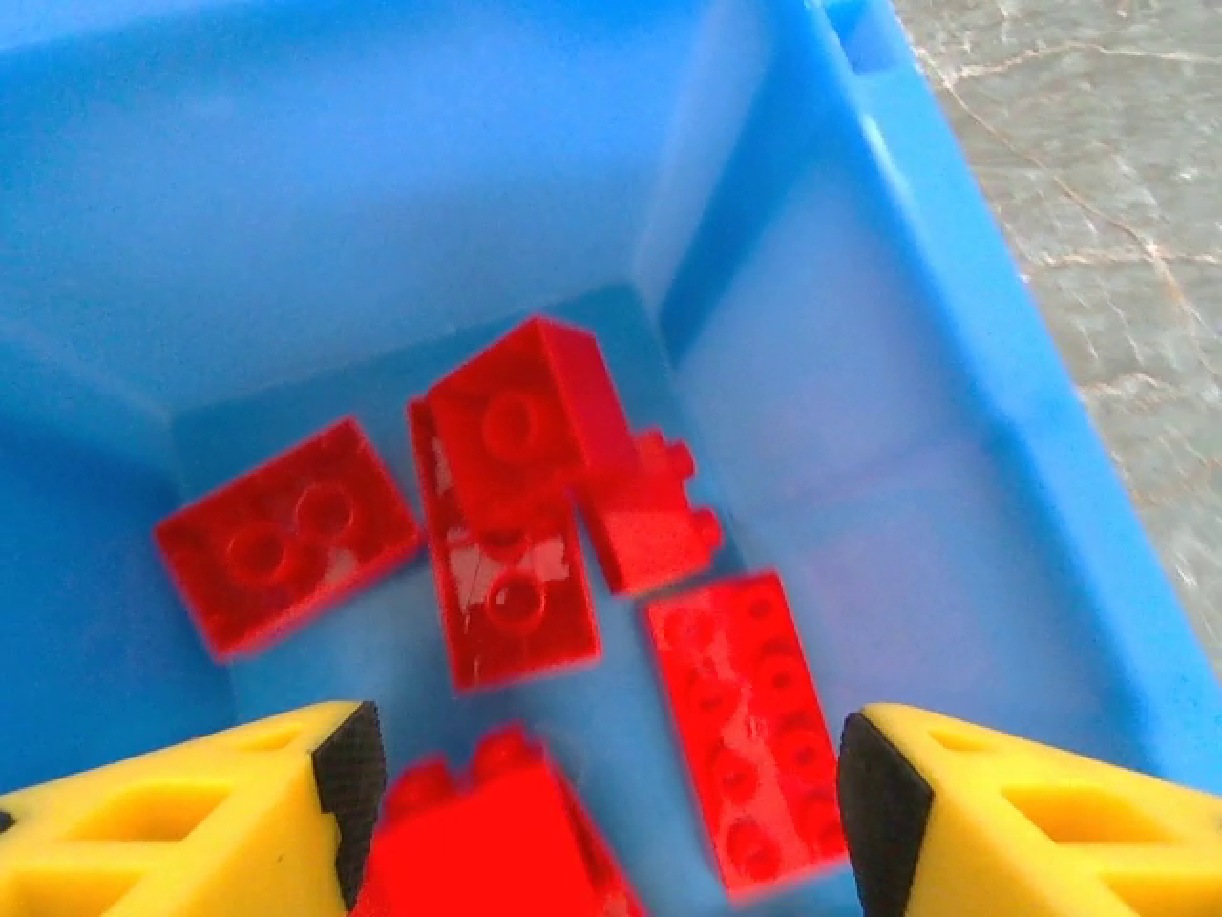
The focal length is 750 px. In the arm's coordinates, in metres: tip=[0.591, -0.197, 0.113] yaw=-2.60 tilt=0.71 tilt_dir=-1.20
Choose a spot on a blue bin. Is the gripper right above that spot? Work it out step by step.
Blue bin: at (277, 209)
Going straight down, the gripper lands at: (563, 695)
Error right in the picture ≈ -0.053 m
Error up in the picture ≈ 0.082 m
Picture right, in the arm's axes = (cos(yaw), sin(yaw)) = (cos(-2.60), sin(-2.60)) = (-0.857, -0.516)
Picture up, in the arm's axes = (-sin(yaw), cos(yaw)) = (0.516, -0.857)
Move = error right × picture right + error up × picture up = -0.053 × (-0.857, -0.516) + 0.082 × (0.516, -0.857) = (0.088, -0.043) m
Target = tip + move = (0.591, -0.197) + (0.088, -0.043) = (0.679, -0.240) m
Length of the move = √(0.088² + (-0.043)²) = 0.098 m
Lined up (within 0.02 m)? 0.098 ≥ 0.02, so no
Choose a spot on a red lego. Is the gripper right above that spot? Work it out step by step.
Red lego: at (316, 524)
Going straight down, the gripper lands at: (563, 695)
Error right in the picture ≈ -0.056 m
Error up in the picture ≈ 0.037 m
Picture right, in the arm's axes = (cos(yaw), sin(yaw)) = (cos(-2.60), sin(-2.60)) = (-0.857, -0.516)
Picture up, in the arm's axes = (-sin(yaw), cos(yaw)) = (0.516, -0.857)
Move = error right × picture right + error up × picture up = -0.056 × (-0.857, -0.516) + 0.037 × (0.516, -0.857) = (0.067, -0.003) m
Target = tip + move = (0.591, -0.197) + (0.067, -0.003) = (0.658, -0.200) m
Length of the move = √(0.067² + (-0.003)²) = 0.067 m
Lined up (within 0.02 m)? 0.067 ≥ 0.02, so no
